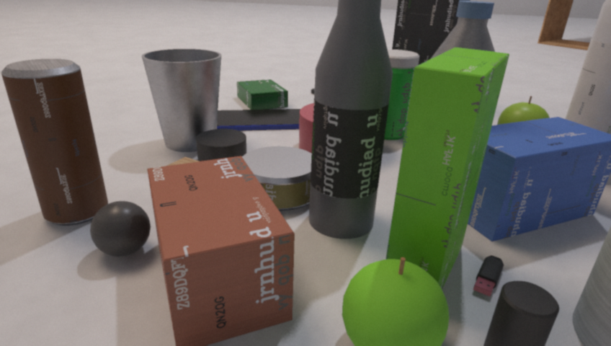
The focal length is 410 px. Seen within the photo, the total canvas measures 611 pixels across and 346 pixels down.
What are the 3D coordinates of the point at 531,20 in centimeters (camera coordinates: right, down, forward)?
(135.3, -91.2, 243.4)

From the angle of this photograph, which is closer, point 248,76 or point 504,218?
point 504,218

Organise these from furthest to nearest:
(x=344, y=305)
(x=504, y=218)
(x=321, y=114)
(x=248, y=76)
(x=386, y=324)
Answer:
(x=248, y=76) > (x=504, y=218) > (x=321, y=114) > (x=344, y=305) > (x=386, y=324)

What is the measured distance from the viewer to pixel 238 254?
22.6cm

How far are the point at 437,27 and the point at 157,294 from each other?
481 millimetres

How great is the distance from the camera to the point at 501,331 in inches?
9.01

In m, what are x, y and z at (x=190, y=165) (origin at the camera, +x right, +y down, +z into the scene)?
(-0.088, -0.006, 0.311)

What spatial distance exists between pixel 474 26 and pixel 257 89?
388mm

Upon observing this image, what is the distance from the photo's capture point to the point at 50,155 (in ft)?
1.05

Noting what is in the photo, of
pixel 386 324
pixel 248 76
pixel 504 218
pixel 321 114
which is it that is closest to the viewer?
pixel 386 324

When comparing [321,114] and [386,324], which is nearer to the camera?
[386,324]

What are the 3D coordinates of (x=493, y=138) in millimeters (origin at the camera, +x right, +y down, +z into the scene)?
(164, -31, 355)

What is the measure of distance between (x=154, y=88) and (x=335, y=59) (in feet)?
0.87

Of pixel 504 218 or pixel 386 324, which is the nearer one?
pixel 386 324

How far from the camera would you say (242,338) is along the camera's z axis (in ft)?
0.83

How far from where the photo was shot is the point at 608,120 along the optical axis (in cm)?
43.5

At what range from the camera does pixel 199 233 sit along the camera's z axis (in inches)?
9.10

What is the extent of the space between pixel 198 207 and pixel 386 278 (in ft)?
0.40

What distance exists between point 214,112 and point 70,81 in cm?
20.3

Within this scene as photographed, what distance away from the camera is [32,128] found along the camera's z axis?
311mm

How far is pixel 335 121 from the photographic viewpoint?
30.7 cm

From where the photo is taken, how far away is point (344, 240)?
0.35 meters

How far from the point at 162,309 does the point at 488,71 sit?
24.8 centimetres
